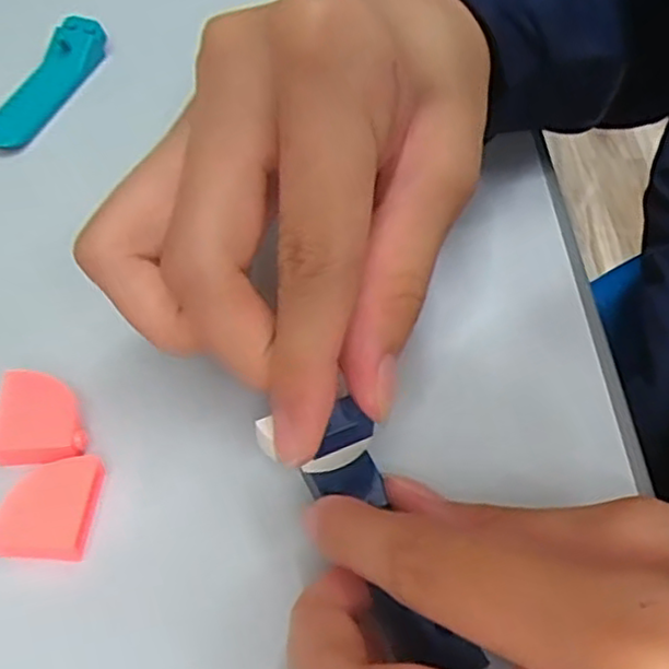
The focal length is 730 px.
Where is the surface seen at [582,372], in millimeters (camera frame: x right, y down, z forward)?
(72, 11, 209)

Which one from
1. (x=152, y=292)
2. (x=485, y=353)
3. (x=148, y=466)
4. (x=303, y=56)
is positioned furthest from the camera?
(x=485, y=353)

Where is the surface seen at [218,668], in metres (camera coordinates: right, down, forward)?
(-0.026, 0.074, 0.161)

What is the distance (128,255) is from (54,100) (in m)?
0.139

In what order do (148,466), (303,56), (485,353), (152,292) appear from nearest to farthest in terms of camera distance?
(303,56)
(152,292)
(148,466)
(485,353)

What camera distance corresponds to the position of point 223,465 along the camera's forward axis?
0.625ft

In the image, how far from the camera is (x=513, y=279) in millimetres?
235

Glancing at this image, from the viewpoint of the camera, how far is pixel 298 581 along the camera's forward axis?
0.568ft

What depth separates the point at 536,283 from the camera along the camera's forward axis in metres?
0.235

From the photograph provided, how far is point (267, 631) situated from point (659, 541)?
88 mm

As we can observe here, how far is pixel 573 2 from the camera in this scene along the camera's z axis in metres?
0.230

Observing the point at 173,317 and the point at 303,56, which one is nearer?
the point at 303,56

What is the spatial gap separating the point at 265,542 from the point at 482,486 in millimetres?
58

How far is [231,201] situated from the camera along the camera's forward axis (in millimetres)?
157

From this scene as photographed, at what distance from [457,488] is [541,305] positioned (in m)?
0.071

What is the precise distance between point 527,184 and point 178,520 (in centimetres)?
16.8

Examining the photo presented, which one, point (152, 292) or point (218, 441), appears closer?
point (152, 292)

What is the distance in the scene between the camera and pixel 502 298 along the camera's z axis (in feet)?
0.751

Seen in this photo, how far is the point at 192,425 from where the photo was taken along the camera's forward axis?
19.7 centimetres

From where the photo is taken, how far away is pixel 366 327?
0.164 meters

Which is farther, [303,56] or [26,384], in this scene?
[26,384]

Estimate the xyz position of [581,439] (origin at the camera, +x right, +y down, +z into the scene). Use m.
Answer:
(0.068, 0.029, 0.197)

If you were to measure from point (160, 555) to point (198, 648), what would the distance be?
2.4 cm
